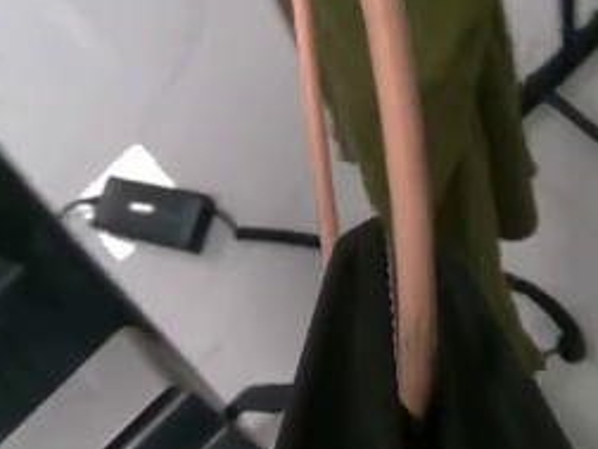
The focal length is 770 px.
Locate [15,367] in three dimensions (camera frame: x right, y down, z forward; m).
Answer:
(-0.173, 0.087, 0.468)

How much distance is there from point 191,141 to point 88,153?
0.685 ft

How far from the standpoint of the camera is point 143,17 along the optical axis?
152.2cm

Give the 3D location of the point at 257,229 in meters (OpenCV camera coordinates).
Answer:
(-0.068, 0.009, 1.276)

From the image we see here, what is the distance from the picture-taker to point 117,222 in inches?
52.58

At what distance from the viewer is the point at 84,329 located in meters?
0.47

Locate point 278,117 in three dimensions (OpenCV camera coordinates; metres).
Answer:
(-0.034, -0.184, 1.347)

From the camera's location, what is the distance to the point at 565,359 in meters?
1.06

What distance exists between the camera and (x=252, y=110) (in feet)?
4.49

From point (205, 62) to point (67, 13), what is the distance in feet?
1.18

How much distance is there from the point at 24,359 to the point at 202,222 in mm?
829

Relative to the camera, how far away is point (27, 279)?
1.602 ft

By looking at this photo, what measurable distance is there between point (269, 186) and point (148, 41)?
418 millimetres

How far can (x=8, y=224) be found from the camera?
50.6 centimetres

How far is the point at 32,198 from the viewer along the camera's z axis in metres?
0.52

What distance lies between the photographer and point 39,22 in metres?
1.61
